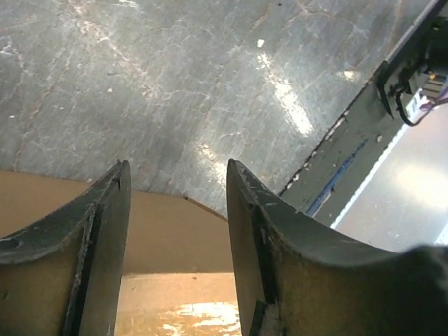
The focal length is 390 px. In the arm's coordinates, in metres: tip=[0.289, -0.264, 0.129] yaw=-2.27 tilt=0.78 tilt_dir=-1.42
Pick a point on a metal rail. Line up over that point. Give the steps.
Metal rail: at (354, 145)
Going straight down, the gripper lands at: (73, 99)
Error right in the picture ~ 0.324 m
Error up in the picture ~ -0.108 m
Picture right, in the arm's axes = (cos(yaw), sin(yaw)) = (cos(-2.27), sin(-2.27)) = (-0.644, -0.765)
Picture up, in the arm's axes = (-sin(yaw), cos(yaw)) = (0.765, -0.644)
Move = error right * picture right + error up * picture up = 0.324 * (-0.644, -0.765) + (-0.108) * (0.765, -0.644) = (-0.291, -0.178) m
Goal = tip + move = (0.289, -0.264) + (-0.291, -0.178) = (-0.002, -0.442) m
Length of the move = sqrt((-0.291)**2 + (-0.178)**2) = 0.341 m
Lined up to begin with (within 0.02 m)? 0.341 >= 0.02, so no
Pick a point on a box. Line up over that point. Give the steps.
Box: at (9, 200)
Going straight down, the gripper lands at: (73, 99)
Error right in the picture ~ -0.052 m
Error up in the picture ~ -0.028 m
Picture right, in the arm's axes = (cos(yaw), sin(yaw)) = (cos(-2.27), sin(-2.27)) = (-0.644, -0.765)
Picture up, in the arm's axes = (-sin(yaw), cos(yaw)) = (0.765, -0.644)
Move = error right * picture right + error up * picture up = -0.052 * (-0.644, -0.765) + (-0.028) * (0.765, -0.644) = (0.012, 0.058) m
Goal = tip + move = (0.289, -0.264) + (0.012, 0.058) = (0.301, -0.206) m
Length of the move = sqrt(0.012**2 + 0.058**2) = 0.059 m
Lined up to begin with (within 0.02 m)? 0.059 >= 0.02, so no
